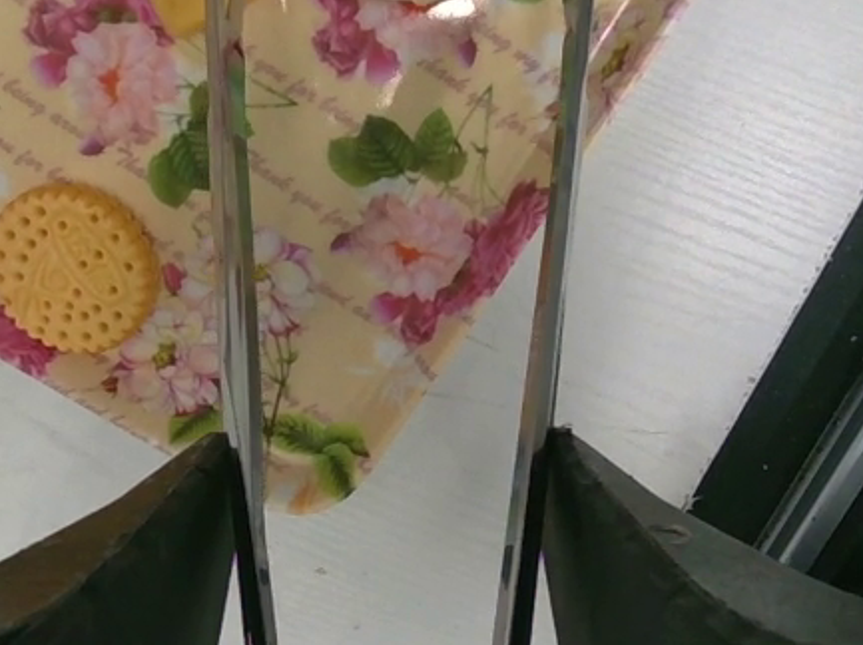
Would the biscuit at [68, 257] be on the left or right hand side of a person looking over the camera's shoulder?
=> left
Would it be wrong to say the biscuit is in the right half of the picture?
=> yes
